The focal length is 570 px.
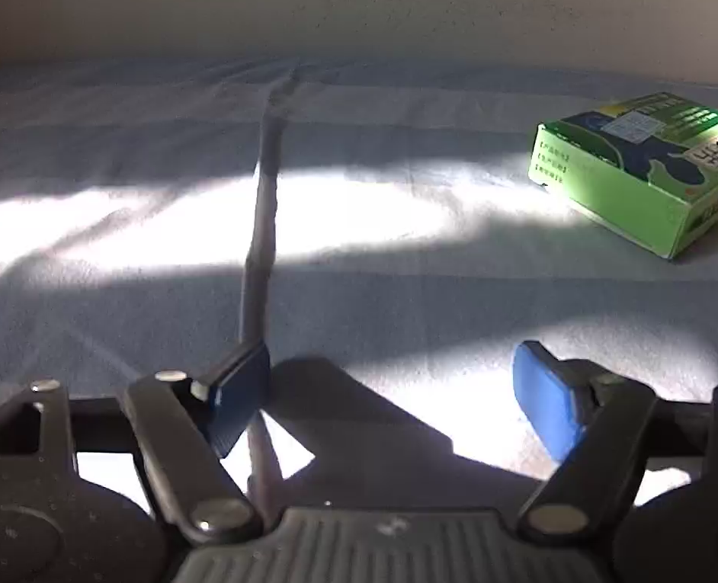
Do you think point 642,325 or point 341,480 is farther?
point 642,325

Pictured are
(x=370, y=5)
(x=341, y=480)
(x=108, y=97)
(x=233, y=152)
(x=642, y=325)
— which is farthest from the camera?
(x=370, y=5)

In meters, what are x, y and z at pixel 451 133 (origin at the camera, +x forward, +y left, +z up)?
(0.286, -0.048, 0.082)

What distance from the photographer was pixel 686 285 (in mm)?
196

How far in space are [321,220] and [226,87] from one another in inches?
6.29

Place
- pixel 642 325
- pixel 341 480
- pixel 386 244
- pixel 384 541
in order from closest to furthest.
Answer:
pixel 384 541 → pixel 341 480 → pixel 642 325 → pixel 386 244

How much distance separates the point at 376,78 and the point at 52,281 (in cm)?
23.9

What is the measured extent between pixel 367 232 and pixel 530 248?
64mm

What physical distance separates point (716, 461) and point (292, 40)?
0.388 m

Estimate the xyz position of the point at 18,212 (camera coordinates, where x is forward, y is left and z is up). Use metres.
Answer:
(0.229, 0.159, 0.032)

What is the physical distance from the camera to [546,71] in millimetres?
371

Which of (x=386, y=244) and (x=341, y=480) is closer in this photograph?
(x=341, y=480)

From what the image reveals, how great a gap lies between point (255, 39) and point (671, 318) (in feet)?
1.088

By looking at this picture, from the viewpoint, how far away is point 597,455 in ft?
0.247

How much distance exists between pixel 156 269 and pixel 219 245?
1.02 inches

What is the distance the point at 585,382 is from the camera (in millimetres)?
108

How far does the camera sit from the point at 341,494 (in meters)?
0.140

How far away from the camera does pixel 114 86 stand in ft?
1.097

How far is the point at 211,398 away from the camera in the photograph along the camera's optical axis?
4.36 inches

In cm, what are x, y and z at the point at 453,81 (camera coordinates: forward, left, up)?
(34.7, -6.1, 13.5)

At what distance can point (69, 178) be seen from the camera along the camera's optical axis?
0.249 metres

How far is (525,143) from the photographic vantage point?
0.282 meters

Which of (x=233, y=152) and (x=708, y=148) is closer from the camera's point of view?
(x=708, y=148)
